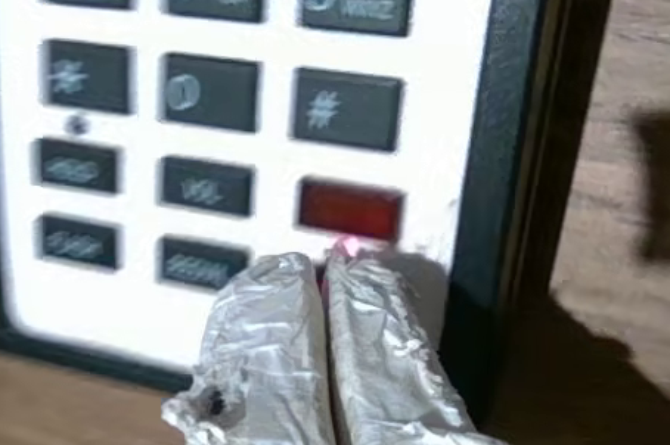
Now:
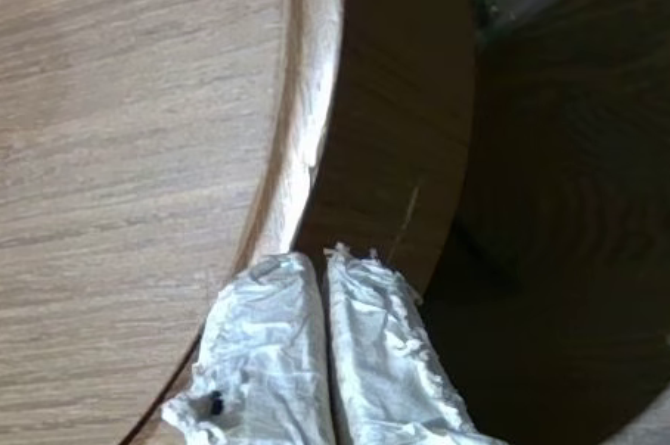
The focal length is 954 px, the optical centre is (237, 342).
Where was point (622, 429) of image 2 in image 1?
out of view
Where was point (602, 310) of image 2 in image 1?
out of view
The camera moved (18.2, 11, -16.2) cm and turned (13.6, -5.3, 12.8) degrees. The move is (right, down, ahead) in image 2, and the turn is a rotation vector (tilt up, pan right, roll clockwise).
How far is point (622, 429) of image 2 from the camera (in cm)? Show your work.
Same point in image 1: out of view, so can't triangulate
Estimated depth ≈ 81.1 cm
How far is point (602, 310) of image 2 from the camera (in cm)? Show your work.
Same point in image 1: out of view, so can't triangulate
Estimated depth ≈ 80.3 cm
